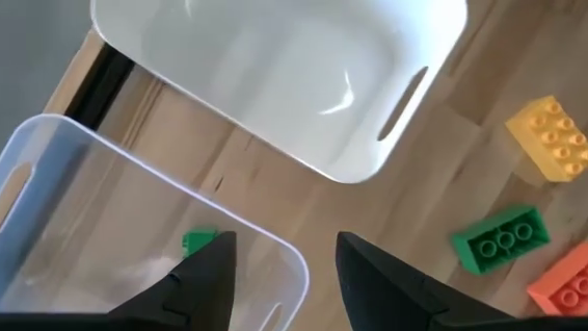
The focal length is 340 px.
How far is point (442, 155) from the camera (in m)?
0.285
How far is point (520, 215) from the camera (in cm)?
27.3
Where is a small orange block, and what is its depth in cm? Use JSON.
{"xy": [560, 291], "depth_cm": 27.3}
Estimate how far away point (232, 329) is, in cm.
28.4
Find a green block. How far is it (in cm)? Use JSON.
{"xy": [500, 238], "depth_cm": 27.6}
